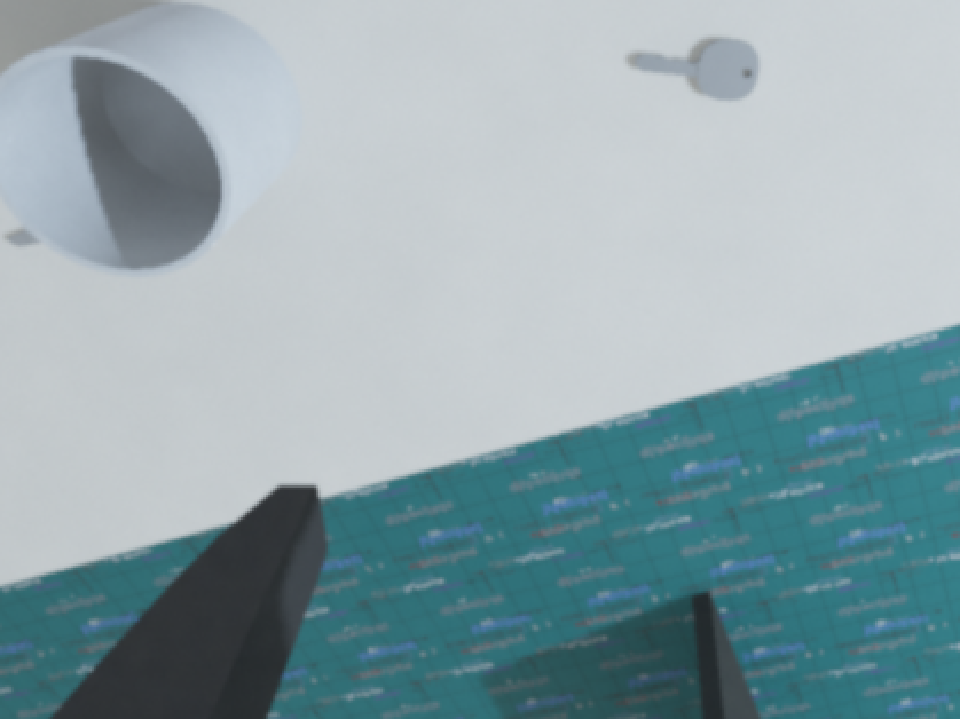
- planar TCP move to the key at (x=713, y=67) (m): 0.040 to the right / 0.006 up
- distance from fingertips to the mug (m): 0.344
- end effector tip to the surface at (x=129, y=33) distance (m): 0.279
- lateral correction for the surface at (x=8, y=106): left
- remaining gripper advance to the key at (x=713, y=67) (m): 0.265
- jaw tips to the surface at (x=8, y=106) forward along the approach axis (m): 0.206
